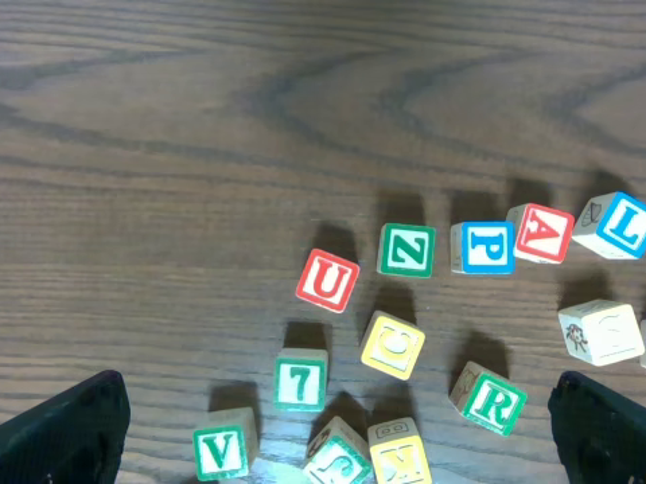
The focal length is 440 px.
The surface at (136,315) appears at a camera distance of 29.2 cm.
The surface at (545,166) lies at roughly 28.2 cm from the camera.
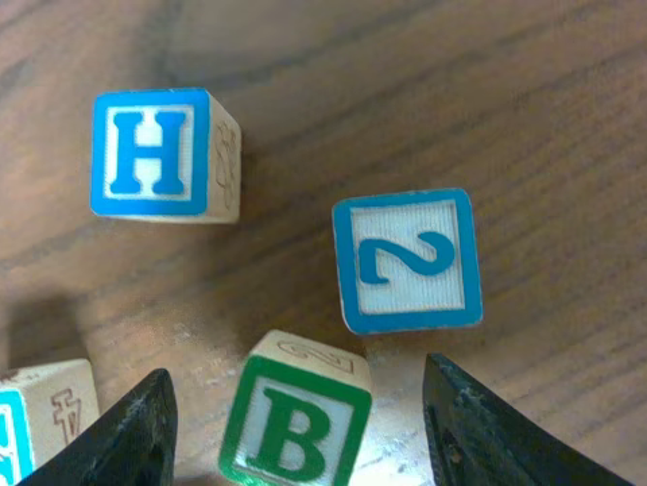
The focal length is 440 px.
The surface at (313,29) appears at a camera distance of 13.2 cm.
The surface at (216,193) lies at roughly 10.8 cm from the camera.
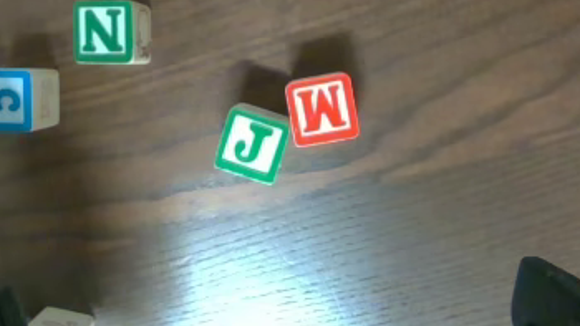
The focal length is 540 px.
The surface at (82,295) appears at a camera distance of 30.4 cm.
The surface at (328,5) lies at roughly 26.9 cm from the camera.
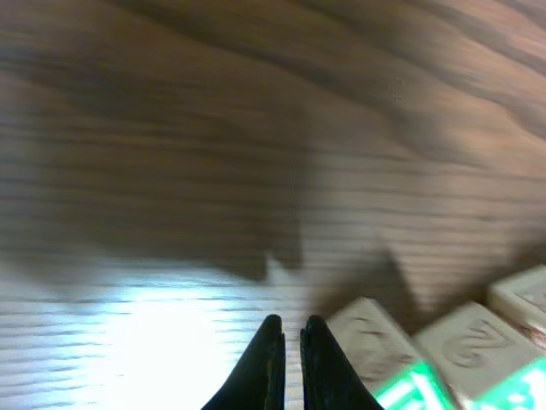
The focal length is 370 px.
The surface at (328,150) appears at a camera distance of 10.0 cm.
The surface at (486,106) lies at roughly 11.0 cm from the camera.
